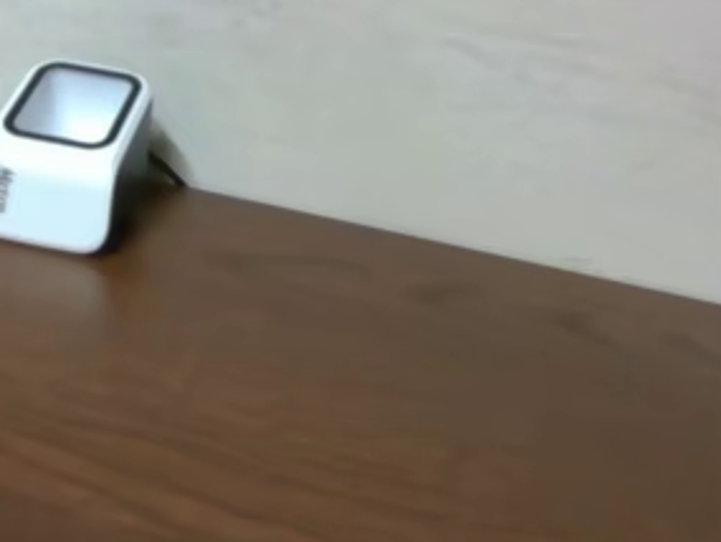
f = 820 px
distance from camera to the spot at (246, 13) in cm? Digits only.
57.8
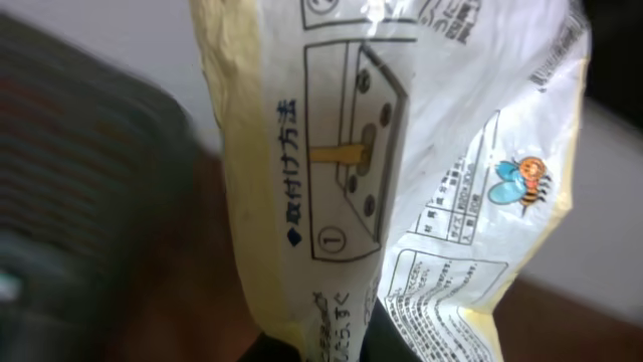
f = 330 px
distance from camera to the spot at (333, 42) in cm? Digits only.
6.7
